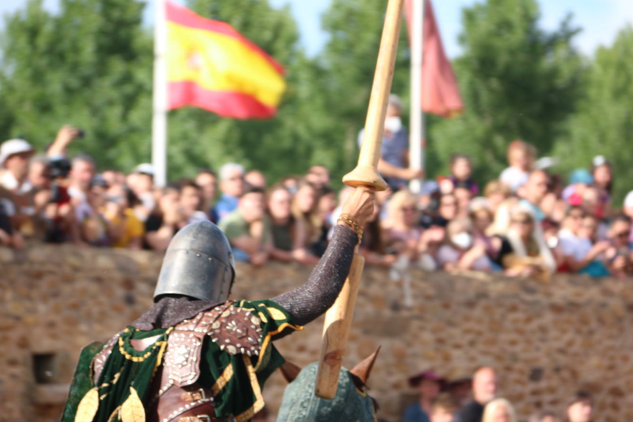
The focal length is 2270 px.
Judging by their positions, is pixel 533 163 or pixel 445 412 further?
pixel 533 163

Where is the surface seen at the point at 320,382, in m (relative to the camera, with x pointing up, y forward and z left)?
(-0.64, 8.44, -0.01)

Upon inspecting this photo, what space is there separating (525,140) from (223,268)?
159 feet

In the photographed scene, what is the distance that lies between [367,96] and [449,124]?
7.34ft

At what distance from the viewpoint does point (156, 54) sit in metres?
23.0

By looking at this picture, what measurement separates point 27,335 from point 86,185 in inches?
46.0

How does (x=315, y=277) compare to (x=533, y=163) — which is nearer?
(x=315, y=277)

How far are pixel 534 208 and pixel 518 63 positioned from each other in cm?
3628

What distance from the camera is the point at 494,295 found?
2255cm

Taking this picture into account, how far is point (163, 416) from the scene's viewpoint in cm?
807

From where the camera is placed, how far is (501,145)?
2260 inches

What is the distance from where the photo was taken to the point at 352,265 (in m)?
8.45

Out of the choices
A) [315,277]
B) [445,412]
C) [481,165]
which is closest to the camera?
[315,277]

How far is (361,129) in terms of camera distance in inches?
2346

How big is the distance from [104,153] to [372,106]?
43.8 meters

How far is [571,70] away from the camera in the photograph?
58.2m

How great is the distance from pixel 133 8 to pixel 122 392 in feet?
154

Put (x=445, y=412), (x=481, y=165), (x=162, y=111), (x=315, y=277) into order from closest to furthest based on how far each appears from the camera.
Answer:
(x=315, y=277)
(x=445, y=412)
(x=162, y=111)
(x=481, y=165)

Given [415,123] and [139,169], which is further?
[415,123]

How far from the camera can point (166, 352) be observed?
8.12m

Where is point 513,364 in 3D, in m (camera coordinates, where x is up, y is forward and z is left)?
(-1.55, 22.91, -1.98)

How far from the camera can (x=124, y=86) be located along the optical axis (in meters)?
53.1

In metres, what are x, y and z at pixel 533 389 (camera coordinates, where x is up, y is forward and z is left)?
(-1.81, 23.08, -2.21)
